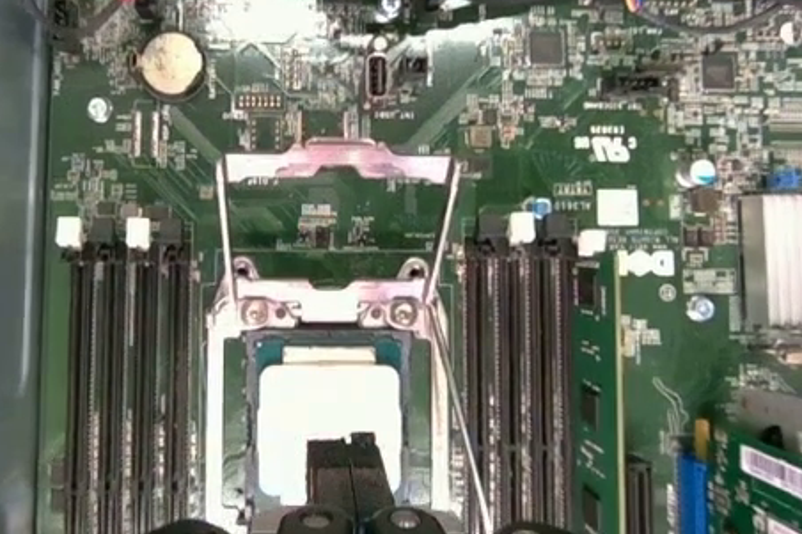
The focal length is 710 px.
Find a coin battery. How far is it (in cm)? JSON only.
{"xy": [169, 68], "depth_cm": 22.4}
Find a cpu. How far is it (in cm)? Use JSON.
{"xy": [325, 412], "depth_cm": 21.3}
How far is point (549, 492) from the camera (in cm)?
21.8
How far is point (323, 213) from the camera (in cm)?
22.6
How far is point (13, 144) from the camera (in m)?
0.206
